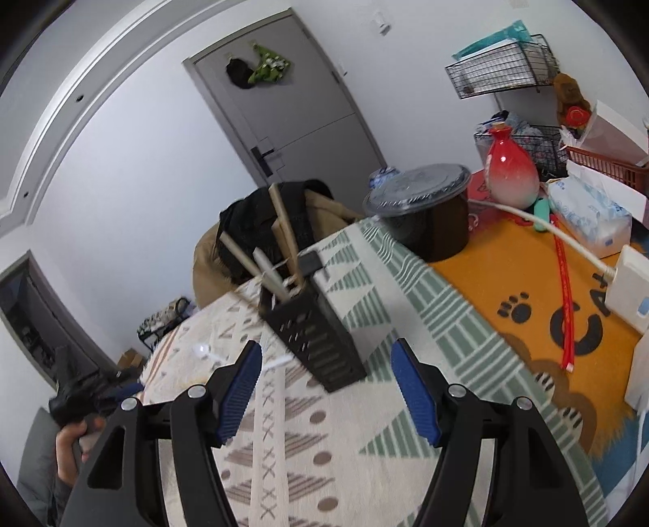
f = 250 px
> The spoon at pixel (207, 353) or the holder at pixel (316, 333), farther from camera?
The spoon
> depth check: the lidded black bowl at pixel (426, 211) beyond pixel (221, 191)?
No
> Based on this photo, what's the distance between the lidded black bowl at pixel (426, 211) and pixel (399, 403) in cm?
21.9 cm
> Of the two, pixel (276, 170) and pixel (399, 403), which is closest to the camera?
Pixel (399, 403)
> What is the true 3D distance from the holder at pixel (316, 333) to the spoon at pixel (207, 353) in cm?
31.0 cm
> In terms of distance from the camera, does pixel (344, 159) exceed pixel (375, 470)?
Yes
> What's the range from the camera to pixel (258, 168) in cm?
156.2 cm
